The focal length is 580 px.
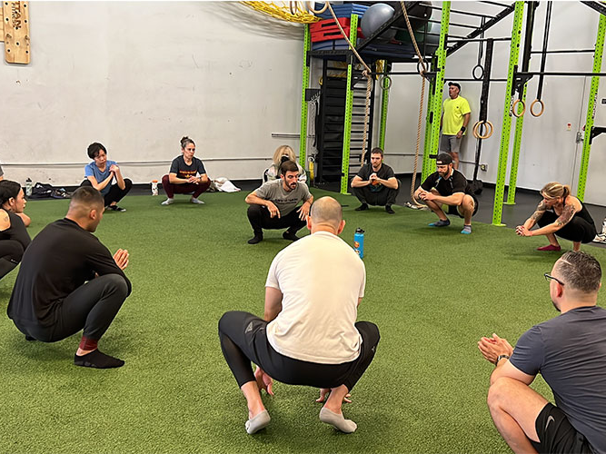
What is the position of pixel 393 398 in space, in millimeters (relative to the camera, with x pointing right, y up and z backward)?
(451, -850, -2883)

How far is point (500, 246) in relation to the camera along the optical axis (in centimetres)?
618

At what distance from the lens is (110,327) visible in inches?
144

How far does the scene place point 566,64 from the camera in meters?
9.45

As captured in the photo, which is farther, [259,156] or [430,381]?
[259,156]

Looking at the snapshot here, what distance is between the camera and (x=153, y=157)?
956 cm

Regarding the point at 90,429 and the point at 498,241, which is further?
the point at 498,241

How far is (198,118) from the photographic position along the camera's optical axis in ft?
32.2

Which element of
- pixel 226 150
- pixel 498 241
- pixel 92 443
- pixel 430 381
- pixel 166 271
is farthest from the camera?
pixel 226 150

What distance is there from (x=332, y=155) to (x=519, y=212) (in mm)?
3693

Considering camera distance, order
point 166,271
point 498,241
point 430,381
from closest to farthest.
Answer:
point 430,381 < point 166,271 < point 498,241

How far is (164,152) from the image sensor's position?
9666 millimetres

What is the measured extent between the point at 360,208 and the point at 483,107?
6.84ft

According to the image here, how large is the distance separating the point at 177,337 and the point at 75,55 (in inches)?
261

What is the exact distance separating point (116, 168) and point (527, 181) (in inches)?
276

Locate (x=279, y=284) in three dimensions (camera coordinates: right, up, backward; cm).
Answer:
(-10, -25, -246)

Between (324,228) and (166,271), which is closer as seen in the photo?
(324,228)

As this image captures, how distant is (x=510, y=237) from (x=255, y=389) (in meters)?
4.85

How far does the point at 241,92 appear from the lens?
1012 centimetres

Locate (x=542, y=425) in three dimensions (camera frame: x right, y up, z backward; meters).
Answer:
(0.84, -0.69, -2.04)

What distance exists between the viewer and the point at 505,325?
155 inches

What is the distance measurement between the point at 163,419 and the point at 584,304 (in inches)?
71.4

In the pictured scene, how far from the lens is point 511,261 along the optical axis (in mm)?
5573
